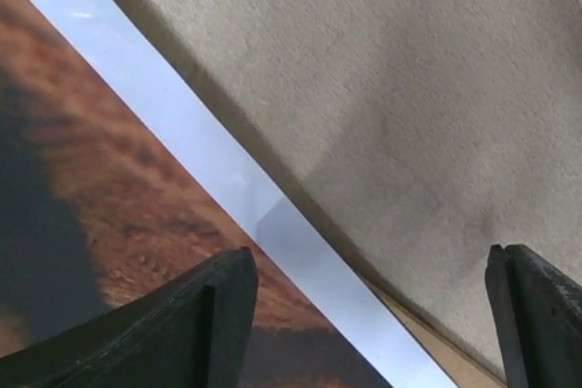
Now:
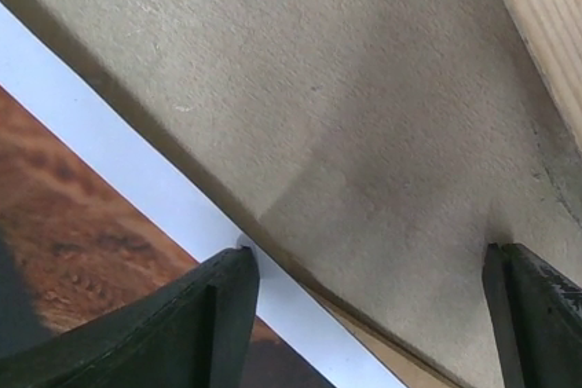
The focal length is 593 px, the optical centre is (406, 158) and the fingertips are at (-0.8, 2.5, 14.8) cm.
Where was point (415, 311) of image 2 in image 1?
[464, 304]
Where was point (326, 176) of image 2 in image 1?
[395, 173]
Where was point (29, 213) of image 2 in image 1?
[106, 195]
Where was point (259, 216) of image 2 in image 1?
[326, 207]
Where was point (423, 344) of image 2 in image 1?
[467, 335]
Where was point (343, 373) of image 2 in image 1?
[389, 362]
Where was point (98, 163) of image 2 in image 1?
[179, 150]
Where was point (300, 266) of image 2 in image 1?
[360, 256]
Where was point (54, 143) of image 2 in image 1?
[140, 129]
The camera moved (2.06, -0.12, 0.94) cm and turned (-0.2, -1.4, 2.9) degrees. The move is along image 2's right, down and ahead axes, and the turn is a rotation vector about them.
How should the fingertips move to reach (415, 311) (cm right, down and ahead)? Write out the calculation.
In image 1: (464, 304)
Lens distortion: small
Corrected for the turn = (464, 304) rotated by (0.2, 1.4, -2.9) degrees = (486, 299)
Disparity in x = 486 − 415 = 71 px
Pixels from centre = 486 − 406 = 80 px
Depth = (focal length × move right − pixels from centre × move ahead) / disparity = (593 × 2.06 − 80 × 0.94) / 71 = (1221.58 − 75.2) / 71 = 1146.38 / 71 = 16.1 cm
Right of the camera = (x − centre x) × depth / focal length = (415 − 406) × 16.1 / 593 = 0.2 cm
Down from the camera = (y − centre y) × depth / focal length = (311 − 158) × 16.1 / 593 = 4.2 cm
Offset = (right, down, depth) − fingertips = (0.2, 4.2, 16.1) − (-0.8, 2.5, 14.8) = (1.0, 1.7, 1.3) cm
Between the fingers? no
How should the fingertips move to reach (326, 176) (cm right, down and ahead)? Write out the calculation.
In image 1: (395, 173)
Lens distortion: small
Corrected for the turn = (395, 173) rotated by (0.2, 1.4, -2.9) degrees = (410, 171)
Disparity in x = 410 − 326 = 84 px
Pixels from centre = 410 − 406 = 4 px
Depth = (focal length × move right − pixels from centre × move ahead) / disparity = (593 × 2.06 − 4 × 0.94) / 84 = (1221.58 − 3.76) / 84 = 1217.82 / 84 = 14.5 cm
Right of the camera = (x − centre x) × depth / focal length = (326 − 406) × 14.5 / 593 = -2.0 cm
Down from the camera = (y − centre y) × depth / focal length = (176 − 158) × 14.5 / 593 = 0.4 cm
Offset = (right, down, depth) − fingertips = (-2.0, 0.4, 14.5) − (-0.8, 2.5, 14.8) = (-1.2, -2.1, -0.3) cm
Between the fingers? maybe
